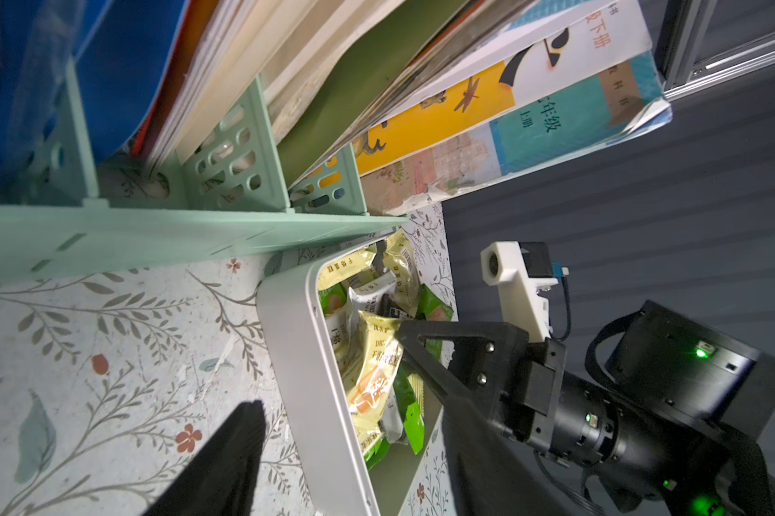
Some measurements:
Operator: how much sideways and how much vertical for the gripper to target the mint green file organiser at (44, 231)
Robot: Shift 8.4 centimeters left and 5.2 centimeters up.
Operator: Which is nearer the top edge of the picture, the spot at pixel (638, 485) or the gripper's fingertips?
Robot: The gripper's fingertips are closer to the top edge than the spot at pixel (638, 485).
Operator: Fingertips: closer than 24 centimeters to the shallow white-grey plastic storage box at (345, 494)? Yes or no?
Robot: yes
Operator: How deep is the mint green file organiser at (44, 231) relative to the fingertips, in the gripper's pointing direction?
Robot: Roughly 1.5 centimeters.
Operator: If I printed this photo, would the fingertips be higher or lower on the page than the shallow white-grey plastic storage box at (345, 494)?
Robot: The fingertips are higher in the photo.
